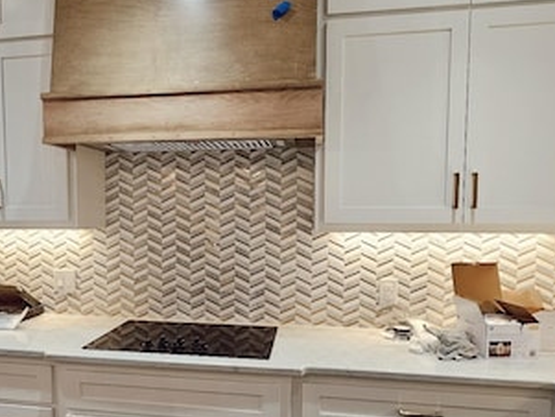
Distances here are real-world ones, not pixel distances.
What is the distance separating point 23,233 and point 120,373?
3.41 ft

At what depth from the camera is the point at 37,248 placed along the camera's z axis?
2.39m

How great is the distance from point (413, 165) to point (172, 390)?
1225 mm

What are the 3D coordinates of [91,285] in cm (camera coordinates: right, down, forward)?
(-92, 38, 238)

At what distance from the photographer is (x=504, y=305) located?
1972 millimetres

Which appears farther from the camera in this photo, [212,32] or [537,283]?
[537,283]

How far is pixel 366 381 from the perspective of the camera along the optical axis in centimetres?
177

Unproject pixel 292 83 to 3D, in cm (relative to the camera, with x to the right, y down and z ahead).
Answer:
(3, -43, 185)

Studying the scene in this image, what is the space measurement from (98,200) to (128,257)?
0.31 meters

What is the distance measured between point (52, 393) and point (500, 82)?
2.01 metres

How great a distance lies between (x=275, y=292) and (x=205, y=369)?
65 centimetres

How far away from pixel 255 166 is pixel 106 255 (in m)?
0.84

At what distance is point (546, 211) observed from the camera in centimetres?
200

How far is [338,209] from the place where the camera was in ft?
6.77

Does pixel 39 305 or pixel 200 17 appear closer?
pixel 200 17

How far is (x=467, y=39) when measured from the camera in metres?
2.00

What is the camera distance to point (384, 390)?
5.80 ft

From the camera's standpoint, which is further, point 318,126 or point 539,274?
point 539,274

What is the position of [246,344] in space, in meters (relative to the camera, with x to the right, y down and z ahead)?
(-0.14, 0.54, 2.00)

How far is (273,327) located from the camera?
2.28m

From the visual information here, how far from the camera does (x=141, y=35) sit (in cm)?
191
